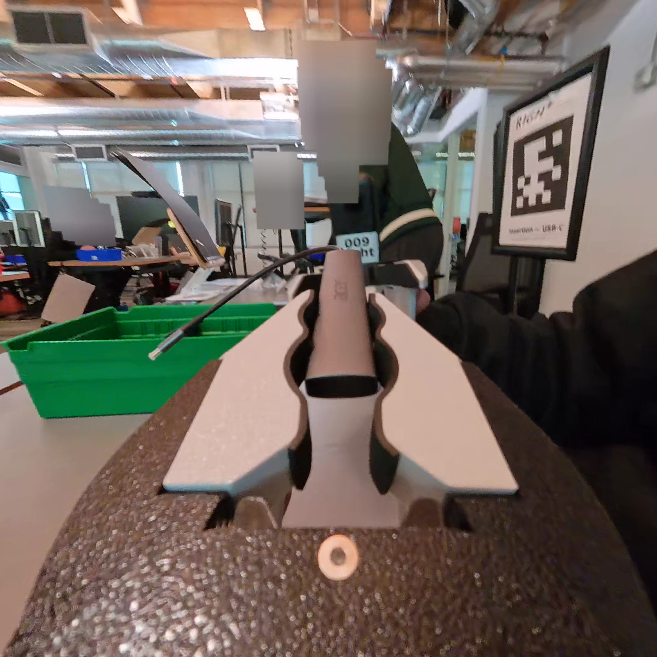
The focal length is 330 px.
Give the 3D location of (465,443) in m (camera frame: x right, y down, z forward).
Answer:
(0.030, 0.025, 0.071)

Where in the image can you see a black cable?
[245,285]

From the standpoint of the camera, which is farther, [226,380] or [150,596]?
[226,380]

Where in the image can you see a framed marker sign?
[543, 172]

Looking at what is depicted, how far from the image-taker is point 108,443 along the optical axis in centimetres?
36.5

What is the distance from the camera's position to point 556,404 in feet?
1.07

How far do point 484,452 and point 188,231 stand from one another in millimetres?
1333

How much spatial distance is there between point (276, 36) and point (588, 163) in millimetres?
3745

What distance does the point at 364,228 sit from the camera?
31.2 cm

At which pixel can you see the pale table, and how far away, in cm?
(12, 491), 30.1 cm

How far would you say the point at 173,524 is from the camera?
5.8cm

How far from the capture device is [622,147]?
8.622ft

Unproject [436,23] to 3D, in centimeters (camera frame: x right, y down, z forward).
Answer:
(117.2, -326.7, 352.1)

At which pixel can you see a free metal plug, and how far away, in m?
[159, 351], 0.340 m

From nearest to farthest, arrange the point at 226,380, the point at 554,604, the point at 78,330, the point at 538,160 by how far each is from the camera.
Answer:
the point at 554,604 < the point at 226,380 < the point at 78,330 < the point at 538,160

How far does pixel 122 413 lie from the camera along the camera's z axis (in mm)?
425

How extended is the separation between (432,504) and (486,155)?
454.6 centimetres

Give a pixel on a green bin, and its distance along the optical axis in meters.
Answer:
(97, 363), 0.397 meters

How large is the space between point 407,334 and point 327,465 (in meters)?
0.25

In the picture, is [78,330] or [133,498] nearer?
[133,498]

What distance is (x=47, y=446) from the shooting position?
364mm

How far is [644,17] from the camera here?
7.976ft

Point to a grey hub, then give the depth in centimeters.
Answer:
(341, 342), 10.8 centimeters
